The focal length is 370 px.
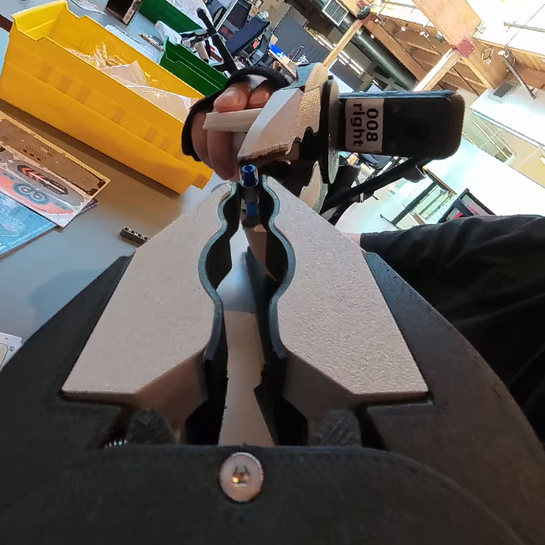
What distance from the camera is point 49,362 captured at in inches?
2.79

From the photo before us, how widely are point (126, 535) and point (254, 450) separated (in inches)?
0.72

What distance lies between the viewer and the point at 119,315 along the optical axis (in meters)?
0.080

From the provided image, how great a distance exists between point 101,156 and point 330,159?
1.196 ft

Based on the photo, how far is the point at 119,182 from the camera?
0.466 metres

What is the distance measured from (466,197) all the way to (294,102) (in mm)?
2214

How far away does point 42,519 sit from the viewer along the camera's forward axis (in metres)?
0.050

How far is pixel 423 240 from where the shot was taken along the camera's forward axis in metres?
0.461

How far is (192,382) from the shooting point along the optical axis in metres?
0.073

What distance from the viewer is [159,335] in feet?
0.250

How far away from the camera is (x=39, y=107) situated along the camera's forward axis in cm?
42.6

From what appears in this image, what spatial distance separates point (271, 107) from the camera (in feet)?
0.558

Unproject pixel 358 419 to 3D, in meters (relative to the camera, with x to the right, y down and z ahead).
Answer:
(0.014, 0.023, 0.067)

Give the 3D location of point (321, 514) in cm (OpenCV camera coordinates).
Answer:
(0.6, 2.9, 5.2)

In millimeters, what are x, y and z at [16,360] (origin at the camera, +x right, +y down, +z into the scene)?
(-49, 15, 71)
